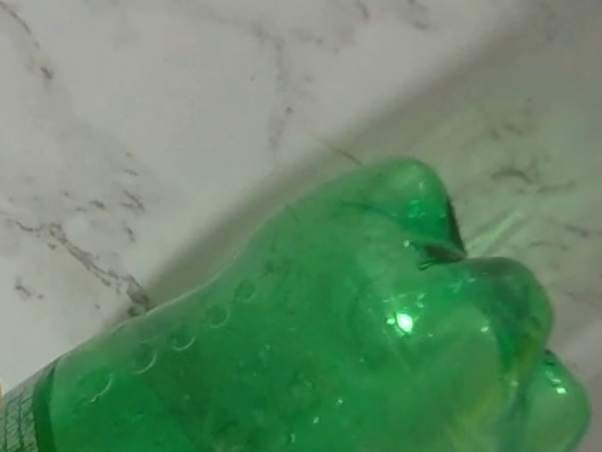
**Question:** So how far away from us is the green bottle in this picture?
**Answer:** 3.7 inches

